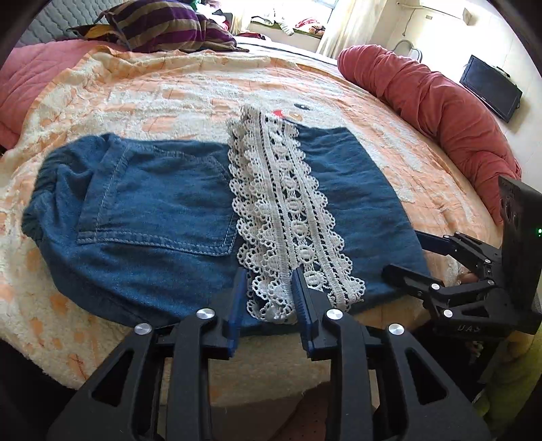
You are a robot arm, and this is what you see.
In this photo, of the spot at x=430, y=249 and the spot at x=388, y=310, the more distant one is the spot at x=430, y=249.
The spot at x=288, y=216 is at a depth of fifteen centimetres.
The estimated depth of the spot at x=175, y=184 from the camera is fifteen centimetres.
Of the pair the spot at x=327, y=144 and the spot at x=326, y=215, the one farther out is the spot at x=327, y=144.
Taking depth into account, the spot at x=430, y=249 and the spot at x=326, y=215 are fourteen centimetres apart.
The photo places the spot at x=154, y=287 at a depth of nine centimetres.
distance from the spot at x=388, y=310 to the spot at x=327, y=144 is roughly twenty centimetres
